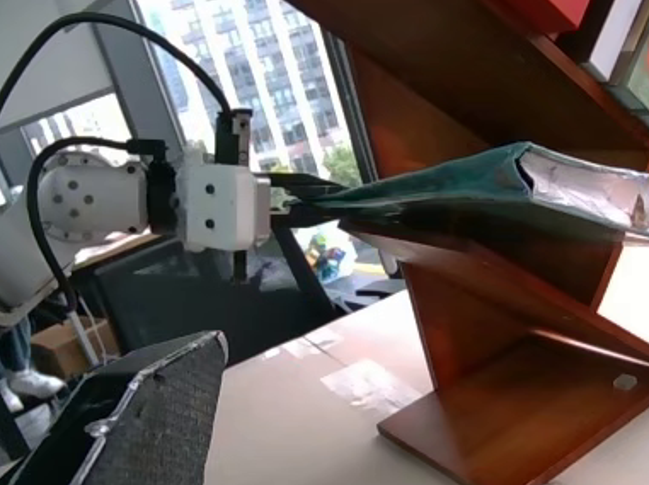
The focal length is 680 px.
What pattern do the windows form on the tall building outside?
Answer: They form a repeating grid of dark rectangles against a pale facade.
Measure the book located at (x=513, y=182) to the surface at (x=554, y=342), straight line. Roughly is fine.
Answer: Approximately 33 centimeters
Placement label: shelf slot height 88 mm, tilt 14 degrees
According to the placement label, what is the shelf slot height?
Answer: 88 mm
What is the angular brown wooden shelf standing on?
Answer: A pale tabletop
How far into the scene is the book located at (x=513, y=182), counting from the camera? Roughly is fine.
Answer: Approximately 27 centimeters
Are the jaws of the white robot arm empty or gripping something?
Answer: They are gripping the edge of a flat green item.
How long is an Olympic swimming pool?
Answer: An Olympic swimming pool is 50 metres long.
